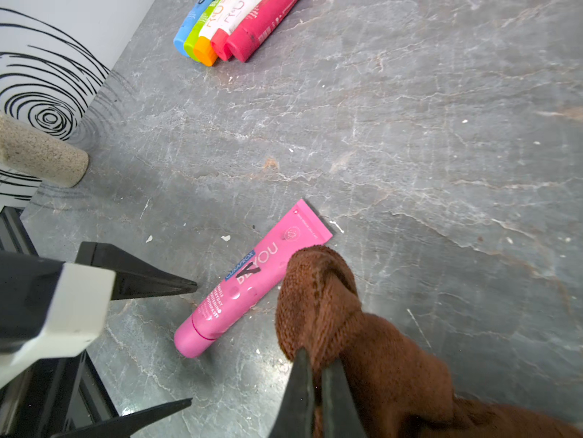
Q: Suppose a cable pulls the toothpaste tube located at <299, 231> and the lime-green tube located at <190, 41> toward the lens at the same speed. Does the toothpaste tube located at <299, 231> arrive first?
A: yes
Q: If the lime-green tube located at <190, 41> and the toothpaste tube located at <299, 231> were lined up directly in front of the lens without changing how far each is from it, which would be at least partly hidden, the lime-green tube located at <190, 41> or the toothpaste tube located at <299, 231>?
A: the lime-green tube
Q: When the toothpaste tube located at <299, 231> is spotted before the lime-green tube located at <190, 41> during a straight side-to-side glance across the photo, toward which side, left or right, is the glance moving?
A: left
Q: Which side of the lime-green tube located at <190, 41>, left or right in the camera view, faces away from the toothpaste tube located at <299, 231>?
A: left
